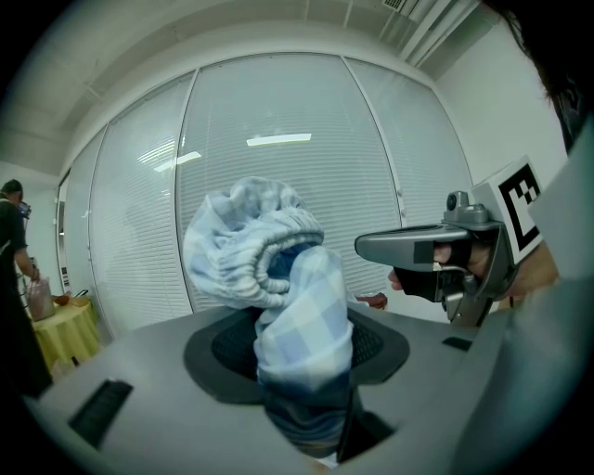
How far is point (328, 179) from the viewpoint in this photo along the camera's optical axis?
0.58m

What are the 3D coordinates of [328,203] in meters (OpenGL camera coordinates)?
(0.132, 0.138, -0.580)

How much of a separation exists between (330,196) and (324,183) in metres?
0.06

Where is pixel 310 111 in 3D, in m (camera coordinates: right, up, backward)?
(0.067, 0.626, -0.566)

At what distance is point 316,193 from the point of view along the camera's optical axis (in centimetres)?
57.5

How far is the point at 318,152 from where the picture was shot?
1.883ft

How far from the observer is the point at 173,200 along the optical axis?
512 mm

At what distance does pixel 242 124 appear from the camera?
53.7cm

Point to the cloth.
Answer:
(300,319)

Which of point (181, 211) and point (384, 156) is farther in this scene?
point (384, 156)

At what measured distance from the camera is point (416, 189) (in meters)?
0.62

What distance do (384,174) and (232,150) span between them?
735 mm

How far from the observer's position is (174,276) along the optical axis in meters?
0.52

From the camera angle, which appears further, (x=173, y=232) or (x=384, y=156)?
(x=384, y=156)

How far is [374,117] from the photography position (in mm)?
590

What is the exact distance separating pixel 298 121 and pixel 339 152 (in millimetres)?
247

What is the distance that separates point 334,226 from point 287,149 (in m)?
0.40
